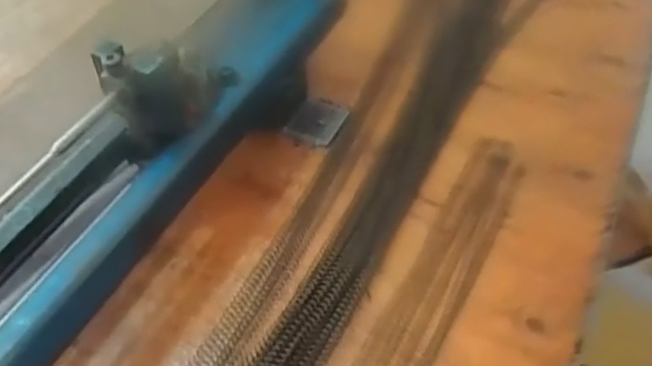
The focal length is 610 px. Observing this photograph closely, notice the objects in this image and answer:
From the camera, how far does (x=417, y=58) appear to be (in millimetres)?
604

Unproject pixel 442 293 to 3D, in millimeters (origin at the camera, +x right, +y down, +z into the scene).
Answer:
(86, 83, 451)

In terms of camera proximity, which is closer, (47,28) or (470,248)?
(470,248)

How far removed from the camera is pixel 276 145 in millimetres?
548

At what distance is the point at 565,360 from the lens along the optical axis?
41.8 centimetres

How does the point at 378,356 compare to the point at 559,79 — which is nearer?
the point at 378,356

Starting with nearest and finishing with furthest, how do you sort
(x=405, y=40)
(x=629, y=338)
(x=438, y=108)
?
(x=438, y=108)
(x=405, y=40)
(x=629, y=338)

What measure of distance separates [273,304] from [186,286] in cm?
7.1

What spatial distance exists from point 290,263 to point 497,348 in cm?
16.4

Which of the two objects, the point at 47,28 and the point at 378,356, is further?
the point at 47,28

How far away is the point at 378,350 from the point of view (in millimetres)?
424

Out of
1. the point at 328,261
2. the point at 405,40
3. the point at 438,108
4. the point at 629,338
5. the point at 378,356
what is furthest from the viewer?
the point at 629,338

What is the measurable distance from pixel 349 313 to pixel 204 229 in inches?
5.50

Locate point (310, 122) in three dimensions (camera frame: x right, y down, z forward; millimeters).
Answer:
(-15, -56, 564)

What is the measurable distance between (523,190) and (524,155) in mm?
37

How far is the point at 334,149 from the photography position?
54.4cm

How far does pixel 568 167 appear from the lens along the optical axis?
52.1 cm

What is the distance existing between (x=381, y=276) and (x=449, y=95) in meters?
0.207

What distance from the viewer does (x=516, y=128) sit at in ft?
1.795

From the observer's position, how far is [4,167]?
25.25 inches

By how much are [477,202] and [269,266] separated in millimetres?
177

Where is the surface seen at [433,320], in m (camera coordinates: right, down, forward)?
(0.078, 0.099, 0.438)

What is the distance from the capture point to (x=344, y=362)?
0.416 meters
